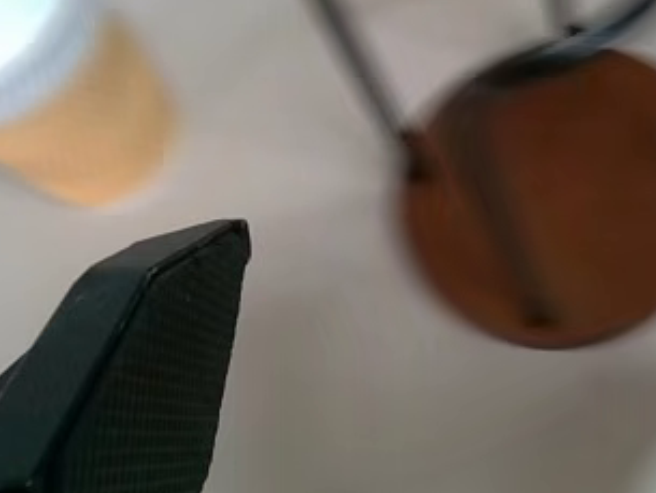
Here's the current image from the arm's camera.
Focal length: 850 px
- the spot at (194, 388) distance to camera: 8.7 cm
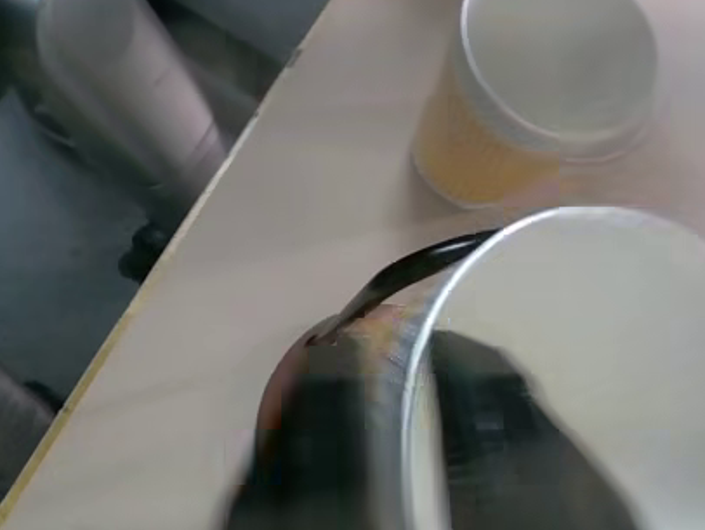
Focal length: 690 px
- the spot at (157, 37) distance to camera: 45.0 cm
